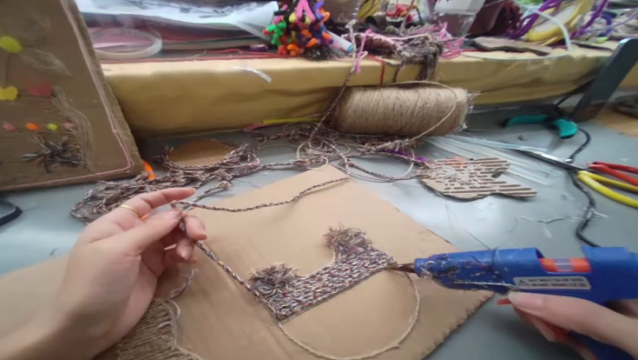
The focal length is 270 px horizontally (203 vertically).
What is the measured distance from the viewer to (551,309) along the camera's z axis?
0.481ft

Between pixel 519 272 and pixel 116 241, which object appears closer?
pixel 116 241

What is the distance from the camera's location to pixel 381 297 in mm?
201

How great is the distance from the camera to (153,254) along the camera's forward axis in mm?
181

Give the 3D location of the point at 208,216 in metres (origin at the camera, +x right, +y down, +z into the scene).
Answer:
(-0.108, 0.047, 0.250)

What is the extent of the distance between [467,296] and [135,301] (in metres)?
0.232

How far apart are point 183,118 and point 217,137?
0.054 metres

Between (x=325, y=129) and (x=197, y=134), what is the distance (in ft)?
0.600

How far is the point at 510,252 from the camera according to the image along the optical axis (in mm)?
171

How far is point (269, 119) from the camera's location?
0.403 metres

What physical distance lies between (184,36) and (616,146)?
686 millimetres

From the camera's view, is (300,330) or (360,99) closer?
(300,330)

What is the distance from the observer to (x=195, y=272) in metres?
0.194

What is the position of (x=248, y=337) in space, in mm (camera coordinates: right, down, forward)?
(-46, 136, 163)

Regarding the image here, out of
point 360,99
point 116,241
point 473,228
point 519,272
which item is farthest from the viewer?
point 360,99

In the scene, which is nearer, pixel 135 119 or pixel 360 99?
pixel 135 119

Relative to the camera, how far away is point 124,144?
10.88 inches

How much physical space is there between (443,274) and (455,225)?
0.387 ft

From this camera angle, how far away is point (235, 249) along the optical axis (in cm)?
22.0

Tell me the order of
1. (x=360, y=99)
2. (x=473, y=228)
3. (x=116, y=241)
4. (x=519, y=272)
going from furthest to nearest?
1. (x=360, y=99)
2. (x=473, y=228)
3. (x=519, y=272)
4. (x=116, y=241)

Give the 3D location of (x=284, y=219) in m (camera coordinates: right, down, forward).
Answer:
(-0.034, 0.050, 0.253)

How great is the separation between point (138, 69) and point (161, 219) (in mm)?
227

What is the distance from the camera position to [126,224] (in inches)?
6.36
